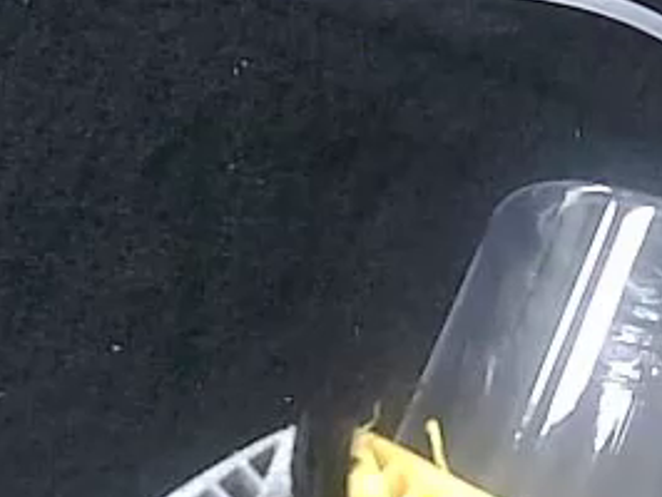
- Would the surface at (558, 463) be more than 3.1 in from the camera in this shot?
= Yes
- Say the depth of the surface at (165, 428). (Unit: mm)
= 171
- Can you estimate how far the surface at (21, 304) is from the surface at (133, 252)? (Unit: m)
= 0.018
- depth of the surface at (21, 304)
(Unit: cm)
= 17.8
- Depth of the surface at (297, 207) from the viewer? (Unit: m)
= 0.184
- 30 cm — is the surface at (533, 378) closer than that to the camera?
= Yes
